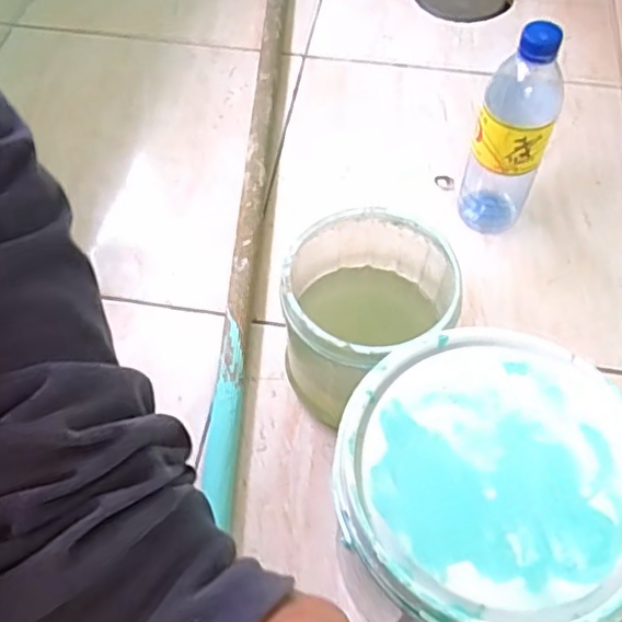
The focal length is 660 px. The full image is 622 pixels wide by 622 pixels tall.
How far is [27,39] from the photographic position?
2.912ft

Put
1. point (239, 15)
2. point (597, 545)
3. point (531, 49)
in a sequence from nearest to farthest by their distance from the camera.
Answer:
point (597, 545)
point (531, 49)
point (239, 15)

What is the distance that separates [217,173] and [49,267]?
0.557 metres

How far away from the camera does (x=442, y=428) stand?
0.381 meters

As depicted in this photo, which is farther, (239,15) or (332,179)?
(239,15)

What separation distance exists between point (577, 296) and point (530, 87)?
0.214m

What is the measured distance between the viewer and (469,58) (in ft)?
2.848

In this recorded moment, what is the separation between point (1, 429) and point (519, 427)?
28.7 cm

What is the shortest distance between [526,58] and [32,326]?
1.593 feet

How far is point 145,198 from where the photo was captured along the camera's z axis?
720 mm

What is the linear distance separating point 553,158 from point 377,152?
19.8 cm

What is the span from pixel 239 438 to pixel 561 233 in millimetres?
402

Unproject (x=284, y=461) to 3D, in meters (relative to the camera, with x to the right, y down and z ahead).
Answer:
(-0.023, 0.129, 0.567)

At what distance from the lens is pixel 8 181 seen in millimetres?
209

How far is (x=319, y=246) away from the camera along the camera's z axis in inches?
22.14

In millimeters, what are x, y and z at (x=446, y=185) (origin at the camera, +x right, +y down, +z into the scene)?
(152, -141, 744)

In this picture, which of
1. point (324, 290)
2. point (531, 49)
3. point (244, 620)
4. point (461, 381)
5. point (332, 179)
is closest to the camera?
point (244, 620)

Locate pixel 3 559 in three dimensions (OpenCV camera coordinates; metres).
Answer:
(-0.087, 0.070, 0.187)

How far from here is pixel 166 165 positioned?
0.746 metres

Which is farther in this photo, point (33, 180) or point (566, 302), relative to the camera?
point (566, 302)

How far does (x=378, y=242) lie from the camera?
568 millimetres

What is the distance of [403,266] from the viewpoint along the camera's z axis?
581 millimetres
